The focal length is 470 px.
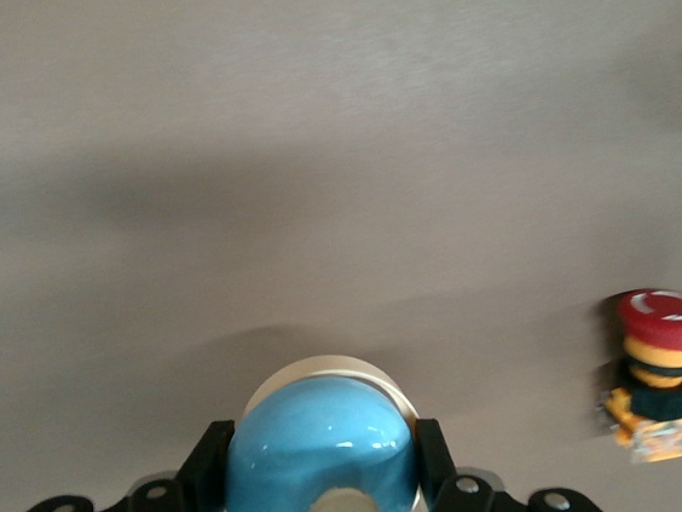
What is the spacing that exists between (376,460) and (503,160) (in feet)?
0.441

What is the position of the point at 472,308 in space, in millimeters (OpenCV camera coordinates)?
(60, 24, 212)

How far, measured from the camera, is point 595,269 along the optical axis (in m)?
0.215

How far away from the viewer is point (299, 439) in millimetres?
123

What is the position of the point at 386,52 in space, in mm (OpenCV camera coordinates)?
(18, -78, 182)

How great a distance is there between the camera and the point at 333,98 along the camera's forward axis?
0.604 feet

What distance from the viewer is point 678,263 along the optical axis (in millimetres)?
219

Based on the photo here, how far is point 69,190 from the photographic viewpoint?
183 millimetres

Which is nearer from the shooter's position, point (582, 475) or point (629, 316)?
point (629, 316)

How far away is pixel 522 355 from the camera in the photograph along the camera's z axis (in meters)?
0.223

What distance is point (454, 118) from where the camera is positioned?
190mm

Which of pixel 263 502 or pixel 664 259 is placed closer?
pixel 263 502

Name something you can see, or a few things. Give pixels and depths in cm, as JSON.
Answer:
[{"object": "glossy blue bell", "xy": [322, 461], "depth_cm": 12.0}, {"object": "red emergency button", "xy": [660, 377], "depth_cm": 20.3}]

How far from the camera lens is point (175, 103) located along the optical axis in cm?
17.9

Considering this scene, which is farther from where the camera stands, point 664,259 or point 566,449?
point 566,449

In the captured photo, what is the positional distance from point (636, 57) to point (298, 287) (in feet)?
0.561

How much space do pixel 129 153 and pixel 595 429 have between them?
0.259m

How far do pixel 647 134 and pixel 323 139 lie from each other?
0.142 metres
